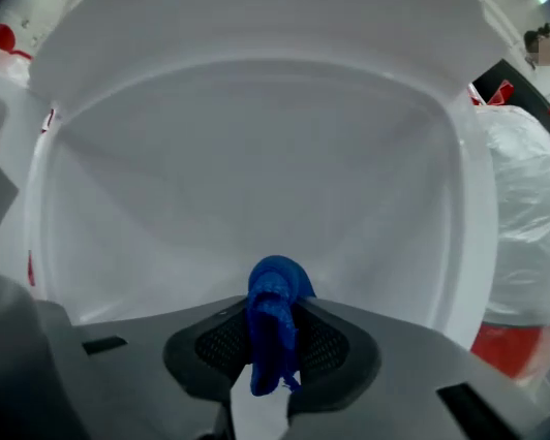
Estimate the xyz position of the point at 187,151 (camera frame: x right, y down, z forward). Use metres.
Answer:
(-0.127, -0.099, 0.199)

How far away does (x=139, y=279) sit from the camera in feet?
0.585

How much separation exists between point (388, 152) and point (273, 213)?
18.6 centimetres

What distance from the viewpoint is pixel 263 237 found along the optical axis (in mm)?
194

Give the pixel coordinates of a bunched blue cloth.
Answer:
[276,292]

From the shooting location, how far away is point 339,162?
0.620 feet

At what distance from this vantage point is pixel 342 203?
18.7cm

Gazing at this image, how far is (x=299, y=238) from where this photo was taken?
19.2cm

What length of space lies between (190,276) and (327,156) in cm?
24.3

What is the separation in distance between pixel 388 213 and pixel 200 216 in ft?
0.817

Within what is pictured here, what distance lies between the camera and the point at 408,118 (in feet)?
0.592

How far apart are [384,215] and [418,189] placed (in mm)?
74

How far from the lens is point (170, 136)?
20.3 cm

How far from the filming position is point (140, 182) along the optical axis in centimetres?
19.6

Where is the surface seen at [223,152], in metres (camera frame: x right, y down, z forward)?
(-0.070, -0.092, 0.197)
